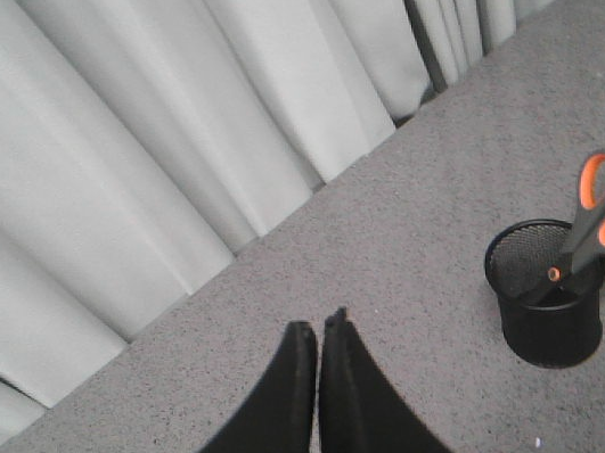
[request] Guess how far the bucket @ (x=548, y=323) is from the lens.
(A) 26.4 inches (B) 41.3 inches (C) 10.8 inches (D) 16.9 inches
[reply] (D)
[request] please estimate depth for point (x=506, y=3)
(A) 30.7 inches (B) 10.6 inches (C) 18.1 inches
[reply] (A)
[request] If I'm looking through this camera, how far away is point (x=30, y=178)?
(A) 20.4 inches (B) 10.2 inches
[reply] (A)
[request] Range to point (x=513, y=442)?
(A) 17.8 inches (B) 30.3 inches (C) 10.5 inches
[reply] (A)
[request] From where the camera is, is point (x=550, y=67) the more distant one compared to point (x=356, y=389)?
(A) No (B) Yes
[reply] (B)
